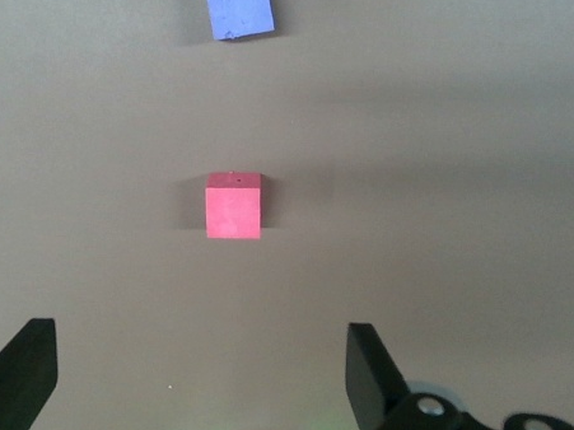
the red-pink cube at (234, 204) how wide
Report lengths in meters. 0.061 meters
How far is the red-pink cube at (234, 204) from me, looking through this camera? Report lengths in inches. 21.3 inches
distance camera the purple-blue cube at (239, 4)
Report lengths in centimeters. 48.8 centimeters
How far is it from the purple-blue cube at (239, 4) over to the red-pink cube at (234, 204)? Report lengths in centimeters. 20.9 centimeters
